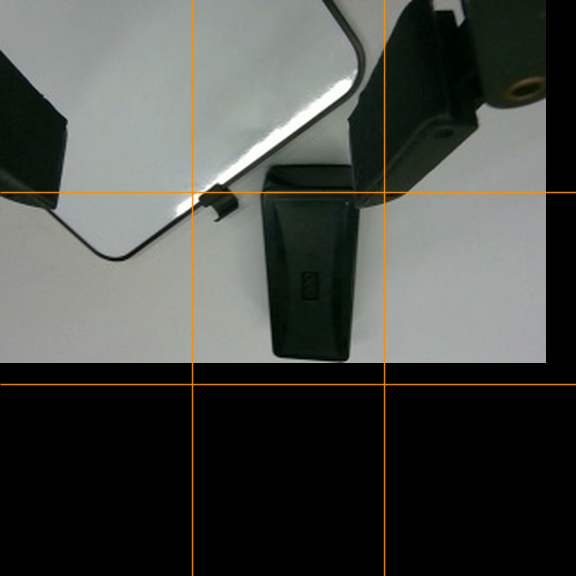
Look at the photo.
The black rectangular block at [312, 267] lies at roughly 0.213 meters from the camera.
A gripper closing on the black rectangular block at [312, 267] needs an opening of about 0.047 meters.
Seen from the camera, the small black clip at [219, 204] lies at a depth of 0.230 meters.
